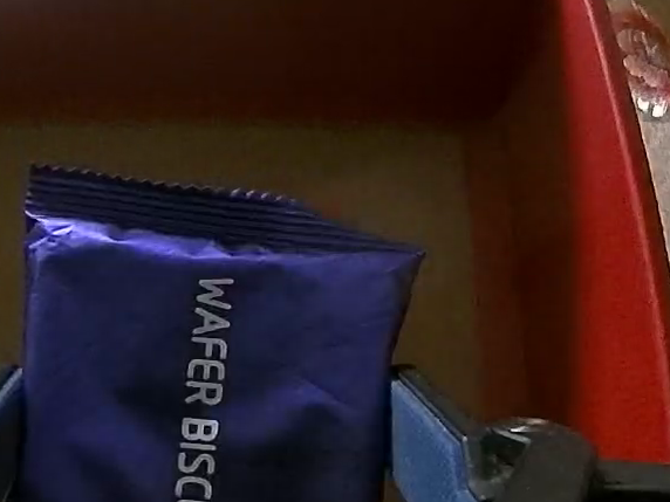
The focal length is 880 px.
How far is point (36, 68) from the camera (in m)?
0.216
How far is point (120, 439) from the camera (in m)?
0.123
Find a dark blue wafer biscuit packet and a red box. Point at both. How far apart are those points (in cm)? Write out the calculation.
Dark blue wafer biscuit packet: at (206, 364), depth ≈ 12.7 cm
Red box: at (415, 68), depth ≈ 20.6 cm
Offset across the image ≈ 7.4 cm
Depth offset = 20.6 - 12.7 = 7.9 cm
Straight-line distance = √(offset across the image² + depth offset²) = √(7.4² + 7.9²) = 10.8 cm
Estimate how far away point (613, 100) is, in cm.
14.1
